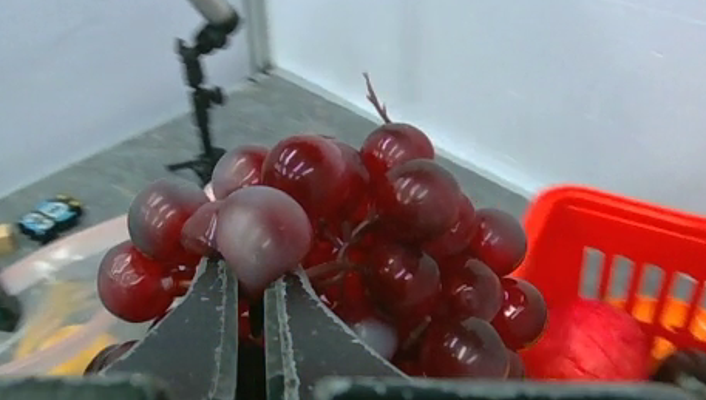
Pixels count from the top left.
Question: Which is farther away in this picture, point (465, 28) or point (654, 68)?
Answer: point (465, 28)

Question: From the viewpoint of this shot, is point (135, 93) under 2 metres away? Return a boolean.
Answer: true

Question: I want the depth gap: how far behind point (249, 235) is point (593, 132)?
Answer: around 0.615 metres

